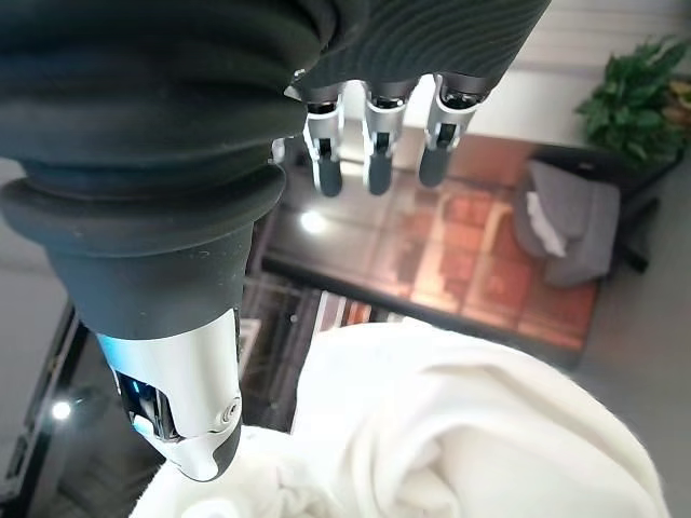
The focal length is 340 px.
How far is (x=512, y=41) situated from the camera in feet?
0.26

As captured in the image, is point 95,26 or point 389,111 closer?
point 95,26

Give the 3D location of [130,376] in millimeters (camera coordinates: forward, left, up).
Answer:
(68, 39, -20)

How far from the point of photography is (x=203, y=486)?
0.14 metres

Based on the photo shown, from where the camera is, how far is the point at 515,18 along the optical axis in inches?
2.79

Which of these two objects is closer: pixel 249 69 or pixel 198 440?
pixel 249 69

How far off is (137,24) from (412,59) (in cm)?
6.1

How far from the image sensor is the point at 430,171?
188 millimetres

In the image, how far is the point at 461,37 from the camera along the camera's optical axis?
7.3cm

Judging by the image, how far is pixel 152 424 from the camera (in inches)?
2.87

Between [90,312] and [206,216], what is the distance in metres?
0.03

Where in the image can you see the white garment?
(464, 433)

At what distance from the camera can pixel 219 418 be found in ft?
0.26

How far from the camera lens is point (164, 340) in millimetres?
66

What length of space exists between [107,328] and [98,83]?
0.04 m

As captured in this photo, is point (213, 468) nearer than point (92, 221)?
No

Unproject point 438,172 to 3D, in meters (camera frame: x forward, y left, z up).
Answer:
(0.187, -0.060, 0.057)

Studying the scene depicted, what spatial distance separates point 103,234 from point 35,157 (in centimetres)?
1.4
